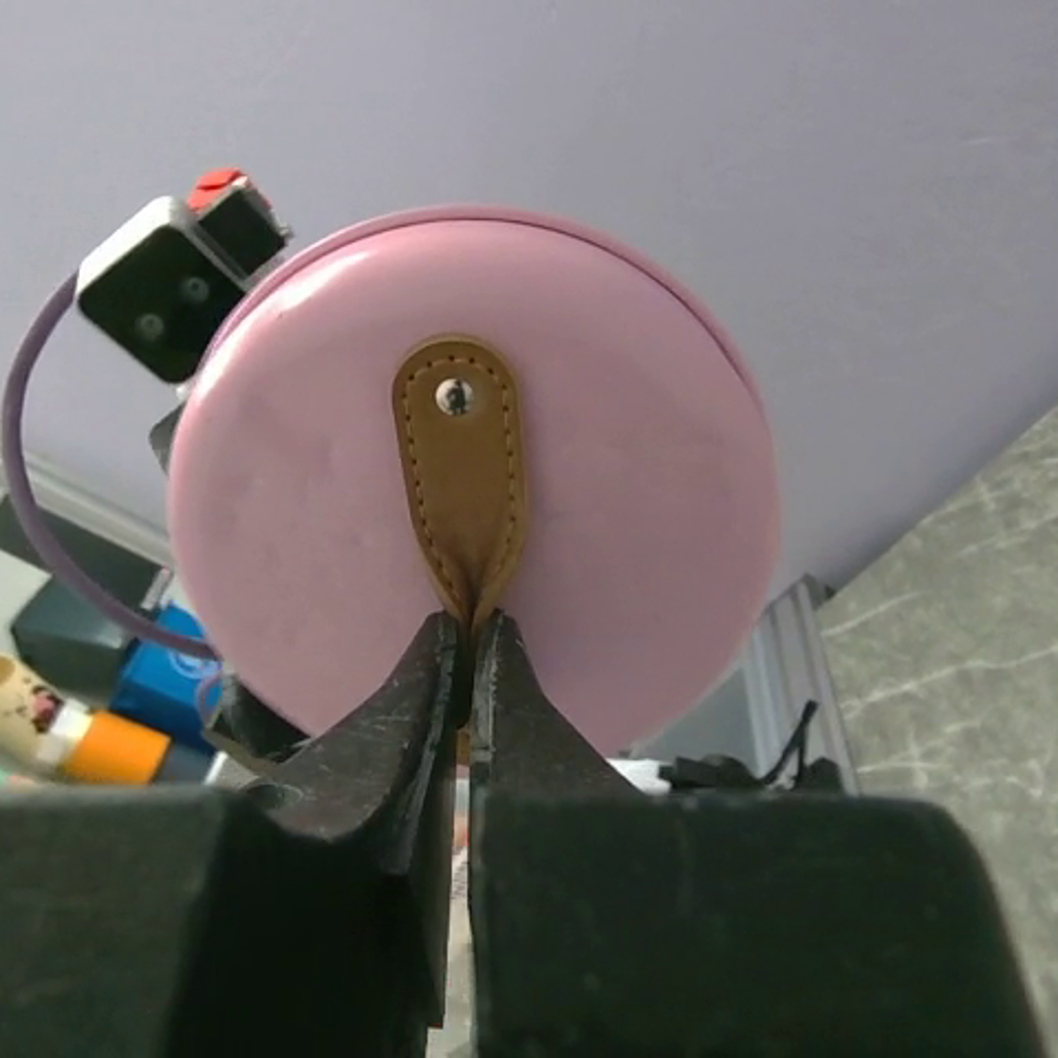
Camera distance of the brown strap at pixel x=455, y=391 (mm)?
126 millimeters
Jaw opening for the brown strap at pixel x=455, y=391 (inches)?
0.7 inches
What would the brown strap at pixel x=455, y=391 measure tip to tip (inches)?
1.8 inches
